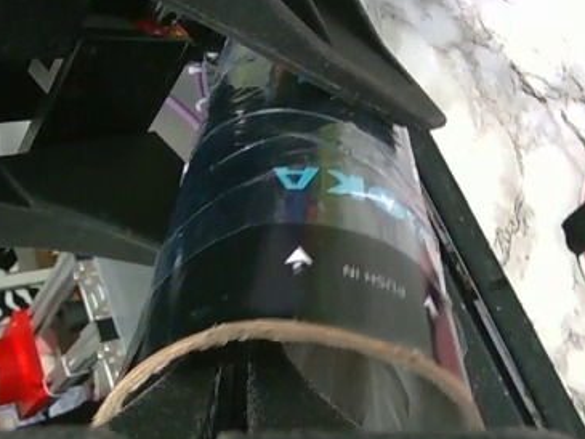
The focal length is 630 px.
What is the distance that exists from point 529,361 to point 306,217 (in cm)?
29.2

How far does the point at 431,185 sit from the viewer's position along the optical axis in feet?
1.33

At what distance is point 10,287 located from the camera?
6.434 ft

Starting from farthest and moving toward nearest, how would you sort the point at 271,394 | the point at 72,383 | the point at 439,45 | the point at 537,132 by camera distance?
1. the point at 72,383
2. the point at 439,45
3. the point at 537,132
4. the point at 271,394

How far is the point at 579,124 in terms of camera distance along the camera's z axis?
1.073 feet

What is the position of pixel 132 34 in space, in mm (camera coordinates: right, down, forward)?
(-47, -54, 182)

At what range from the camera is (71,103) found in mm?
184

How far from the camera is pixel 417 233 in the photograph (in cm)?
12.6

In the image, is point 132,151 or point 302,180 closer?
point 302,180

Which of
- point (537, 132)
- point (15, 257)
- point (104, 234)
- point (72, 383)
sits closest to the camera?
point (104, 234)

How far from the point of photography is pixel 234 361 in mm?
102

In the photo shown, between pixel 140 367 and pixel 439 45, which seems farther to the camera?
pixel 439 45

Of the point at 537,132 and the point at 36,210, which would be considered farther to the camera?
the point at 537,132

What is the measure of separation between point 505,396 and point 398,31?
0.24 m

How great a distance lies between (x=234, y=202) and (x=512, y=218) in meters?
0.27

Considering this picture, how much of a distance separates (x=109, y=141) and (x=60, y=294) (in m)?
0.77

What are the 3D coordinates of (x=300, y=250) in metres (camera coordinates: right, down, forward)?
(0.001, 0.006, 0.112)

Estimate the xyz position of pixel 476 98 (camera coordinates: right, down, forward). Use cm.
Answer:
(10.7, -7.1, 37.2)

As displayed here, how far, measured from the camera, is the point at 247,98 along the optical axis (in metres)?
0.16

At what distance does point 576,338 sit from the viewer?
0.34m

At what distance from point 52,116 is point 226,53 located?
57mm

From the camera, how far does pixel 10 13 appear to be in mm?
144
